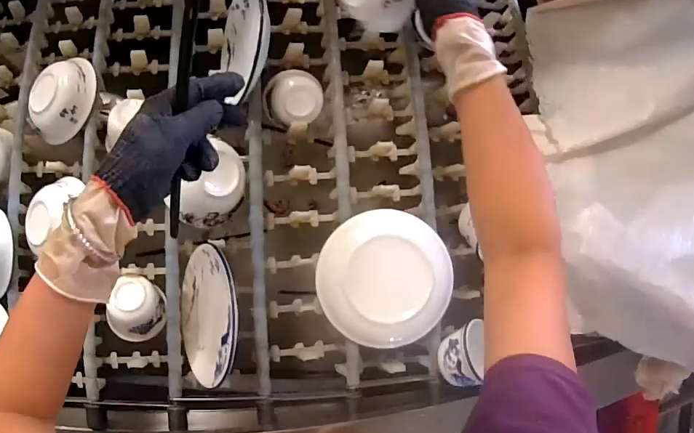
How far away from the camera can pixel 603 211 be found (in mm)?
485

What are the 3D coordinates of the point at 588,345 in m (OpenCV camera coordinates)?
(0.342, 0.180, 0.546)

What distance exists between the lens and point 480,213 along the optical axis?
0.387 metres

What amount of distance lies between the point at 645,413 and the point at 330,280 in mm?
697

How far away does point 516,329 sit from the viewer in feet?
1.030

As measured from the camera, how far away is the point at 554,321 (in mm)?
309

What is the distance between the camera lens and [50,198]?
419mm

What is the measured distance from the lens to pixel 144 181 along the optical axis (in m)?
0.318

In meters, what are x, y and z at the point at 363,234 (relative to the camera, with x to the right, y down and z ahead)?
(0.019, 0.020, 0.501)

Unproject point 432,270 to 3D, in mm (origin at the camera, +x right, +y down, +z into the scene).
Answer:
(96, 61, 495)

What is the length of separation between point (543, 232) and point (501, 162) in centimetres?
7.1

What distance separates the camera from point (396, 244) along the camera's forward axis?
49.8 centimetres

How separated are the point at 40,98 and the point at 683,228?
841 mm

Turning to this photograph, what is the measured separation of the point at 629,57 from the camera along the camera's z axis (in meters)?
0.532

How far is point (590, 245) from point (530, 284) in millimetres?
222

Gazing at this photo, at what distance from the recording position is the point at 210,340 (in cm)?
47.9
